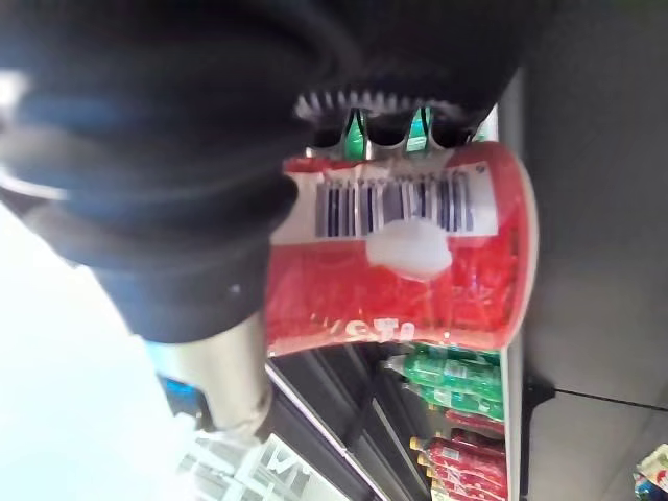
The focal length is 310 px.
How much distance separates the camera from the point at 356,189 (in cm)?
8.7

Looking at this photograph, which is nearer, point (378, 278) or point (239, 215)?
point (239, 215)

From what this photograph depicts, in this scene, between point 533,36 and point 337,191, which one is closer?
point 533,36

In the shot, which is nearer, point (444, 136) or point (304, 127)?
point (304, 127)

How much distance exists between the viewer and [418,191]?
8.4 centimetres

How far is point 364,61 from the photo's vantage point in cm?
6.2

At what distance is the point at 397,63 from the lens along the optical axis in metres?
0.064

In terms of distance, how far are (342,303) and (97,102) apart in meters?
0.063

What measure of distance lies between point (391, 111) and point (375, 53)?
19 millimetres

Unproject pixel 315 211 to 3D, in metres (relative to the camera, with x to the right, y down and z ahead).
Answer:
(-0.003, -0.014, 0.086)

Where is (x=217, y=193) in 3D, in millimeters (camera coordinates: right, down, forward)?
(-18, -12, 53)

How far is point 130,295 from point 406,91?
72 mm

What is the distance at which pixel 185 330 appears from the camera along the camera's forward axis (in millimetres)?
67

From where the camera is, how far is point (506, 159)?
7.9 centimetres

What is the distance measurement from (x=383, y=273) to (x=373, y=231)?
0.038ft

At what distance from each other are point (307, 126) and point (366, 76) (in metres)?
0.018

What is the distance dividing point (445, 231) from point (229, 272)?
0.174ft

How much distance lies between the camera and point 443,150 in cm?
8.8

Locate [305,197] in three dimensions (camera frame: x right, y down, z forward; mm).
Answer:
(-5, -18, 87)

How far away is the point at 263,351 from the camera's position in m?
0.078

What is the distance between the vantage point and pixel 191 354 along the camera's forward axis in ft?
0.228
